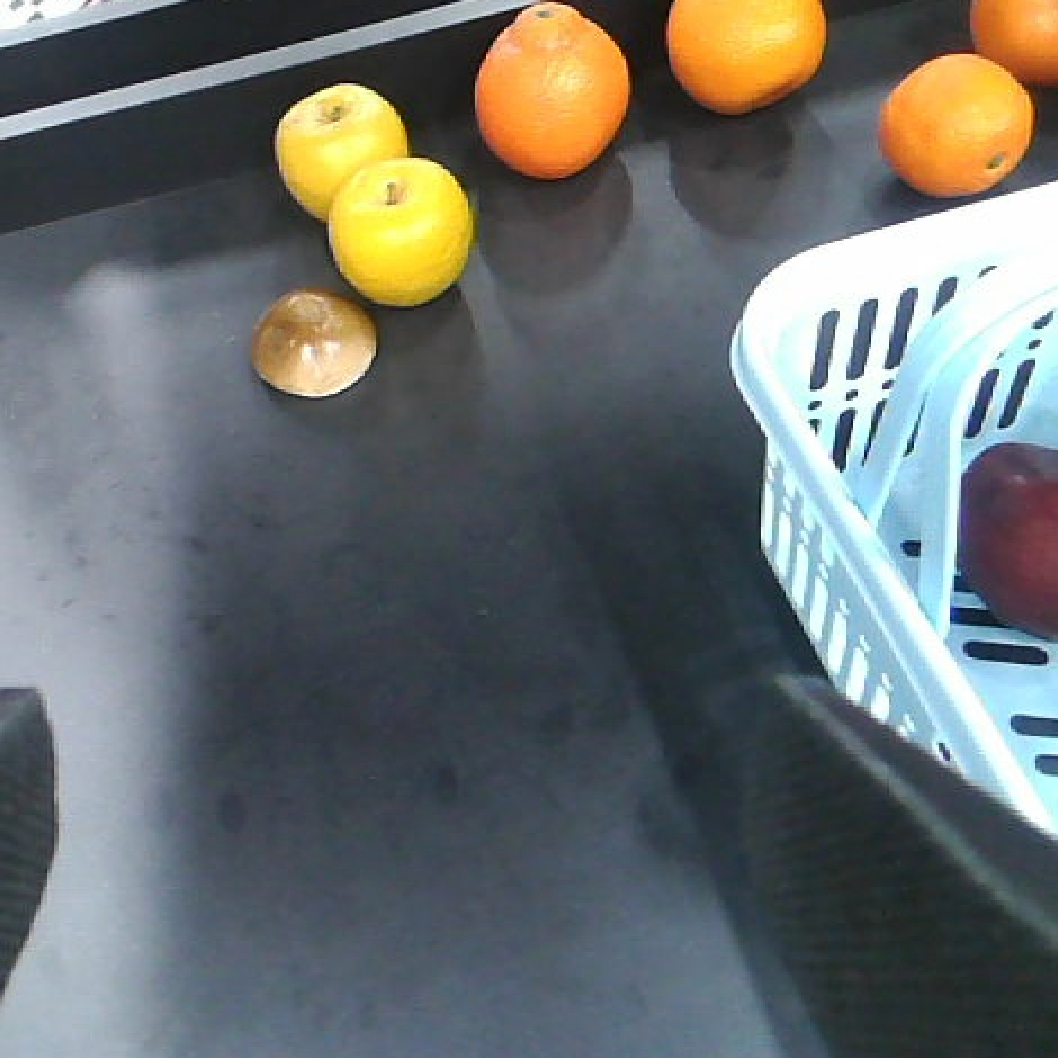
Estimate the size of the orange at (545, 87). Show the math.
Actual size: about 9.1 cm
Endpoints: (495, 37), (605, 147)
Size in pixels = sqrt((605 - 495)^2 + (147 - 37)^2) = 156 px
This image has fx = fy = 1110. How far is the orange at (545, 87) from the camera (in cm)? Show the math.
Distance from the camera = focal length * actual size / size in pixels = 1110 * 9.1 / 156 = 64.8 cm
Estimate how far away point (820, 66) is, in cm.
72.2
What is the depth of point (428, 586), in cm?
53.4
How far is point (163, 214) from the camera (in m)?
0.733
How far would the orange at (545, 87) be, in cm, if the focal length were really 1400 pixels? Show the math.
Distance from the camera = focal length * actual size / size in pixels = 1400 * 9.1 / 156 = 81.7 cm
